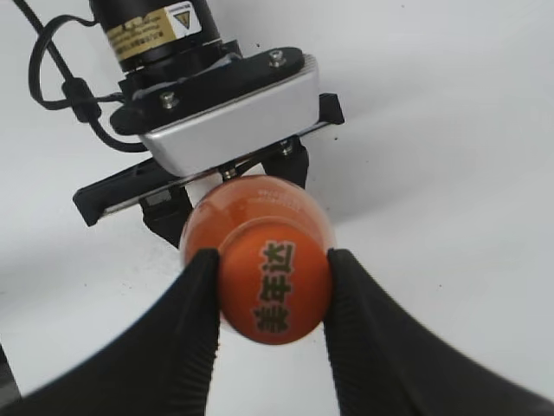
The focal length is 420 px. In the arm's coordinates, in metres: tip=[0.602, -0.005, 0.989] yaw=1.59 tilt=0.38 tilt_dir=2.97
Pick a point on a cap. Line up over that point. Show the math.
Cap: pixel (275, 292)
Where the gripper would land: (274, 281)
Offset right in the image ≈ -0.002 m
Offset up in the image ≈ 0.003 m
Image right, in the arm's axes = (cos(yaw), sin(yaw)) = (cos(1.59), sin(1.59)) = (-0.019, 1.000)
Image up, in the arm's axes = (-sin(yaw), cos(yaw)) = (-1.000, -0.019)
Move = offset right × image right + offset up × image up = -0.002 × (-0.019, 1.000) + 0.003 × (-1.000, -0.019) = (-0.003, -0.002) m
Target = tip + move = (0.602, -0.005) + (-0.003, -0.002) = (0.599, -0.007) m
Distance to move = √((-0.003)² + (-0.002)²) = 0.004 m
Lined up before moving (within 0.02 m)? 0.004 < 0.02, so yes
